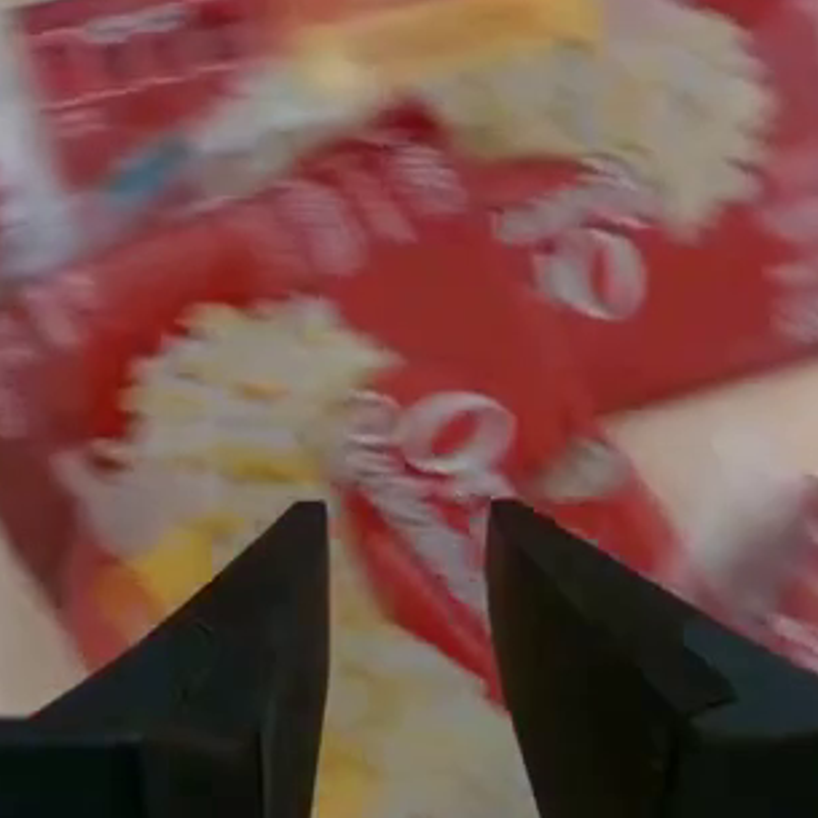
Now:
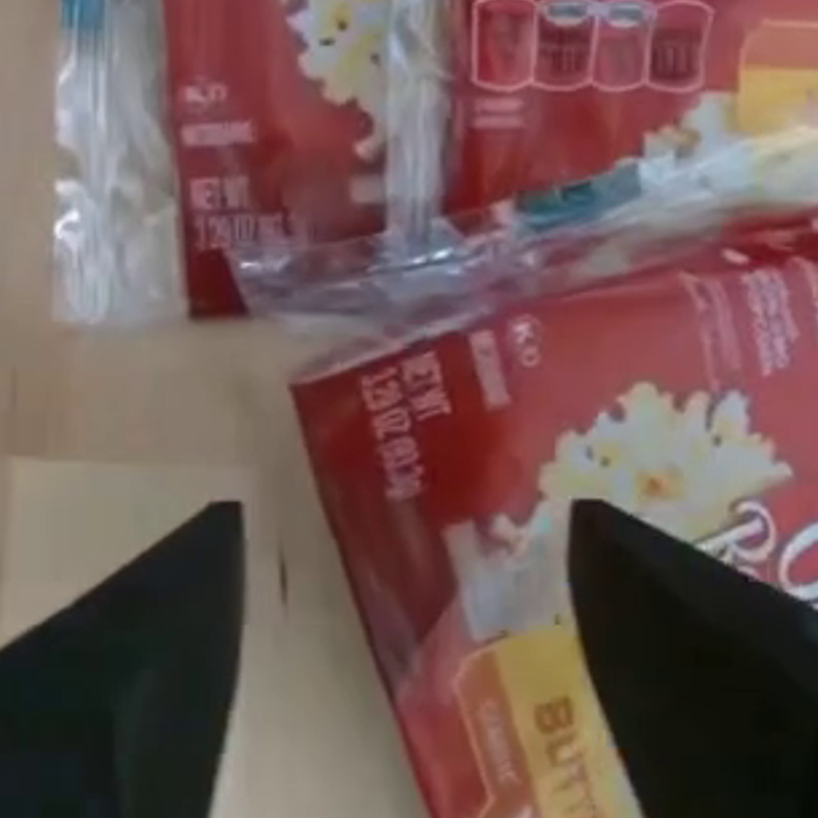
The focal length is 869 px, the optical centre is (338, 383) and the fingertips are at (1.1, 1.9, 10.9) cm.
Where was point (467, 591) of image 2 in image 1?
[88, 509]
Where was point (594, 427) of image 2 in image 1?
[169, 350]
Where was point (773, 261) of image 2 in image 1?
[320, 178]
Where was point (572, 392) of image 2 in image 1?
[139, 324]
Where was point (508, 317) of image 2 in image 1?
[61, 273]
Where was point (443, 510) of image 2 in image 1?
[46, 442]
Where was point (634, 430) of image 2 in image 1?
[213, 346]
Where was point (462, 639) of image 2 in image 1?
[94, 552]
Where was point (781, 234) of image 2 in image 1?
[346, 157]
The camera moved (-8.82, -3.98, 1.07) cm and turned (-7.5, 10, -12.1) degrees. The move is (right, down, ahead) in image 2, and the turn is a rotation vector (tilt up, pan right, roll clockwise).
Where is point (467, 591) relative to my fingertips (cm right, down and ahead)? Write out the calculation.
Match in image 1: (88, 509)
Lens distortion: small
Without the rotation = (88, 509) rotated by (7.5, -10, 12.1) degrees = (-94, 325)
Disparity in x = -94 - 467 = -561 px
Pixels from centre = -94 - 338 = -432 px
Depth = (focal length * move right - pixels from centre * move ahead) / disparity = (869 * (-8.82) - (-432) * 1.07) / (-561) = (-7664.58 - (-462.24)) / (-561) = -7202.34 / (-561) = 12.8 cm
Right of the camera = (x - centre x) * depth / focal length = (467 - 338) * 12.8 / 869 = 1.9 cm
Down from the camera = (y - centre y) * depth / focal length = (591 - 383) * 12.8 / 869 = 3.1 cm
From the fingertips = (right, down, depth) - fingertips = (1.9, 3.1, 12.8) - (1.1, 1.9, 10.9) = (0.8, 1.2, 1.9) cm
Would the fingertips close on that exact spot? no
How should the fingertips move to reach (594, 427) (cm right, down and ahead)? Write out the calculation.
Match in image 1: (169, 350)
Lens distortion: small
Without the rotation = (169, 350) rotated by (7.5, -10, 12.1) degrees = (25, 177)
Disparity in x = 25 - 594 = -569 px
Pixels from centre = 25 - 338 = -313 px
Depth = (focal length * move right - pixels from centre * move ahead) / disparity = (869 * (-8.82) - (-313) * 1.07) / (-569) = (-7664.58 - (-334.91)) / (-569) = -7329.67 / (-569) = 12.9 cm
Right of the camera = (x - centre x) * depth / focal length = (594 - 338) * 12.9 / 869 = 3.8 cm
Down from the camera = (y - centre y) * depth / focal length = (427 - 383) * 12.9 / 869 = 0.7 cm
From the fingertips = (right, down, depth) - fingertips = (3.8, 0.7, 12.9) - (1.1, 1.9, 10.9) = (2.7, -1.2, 2.0) cm
Would the fingertips close on that exact spot? no
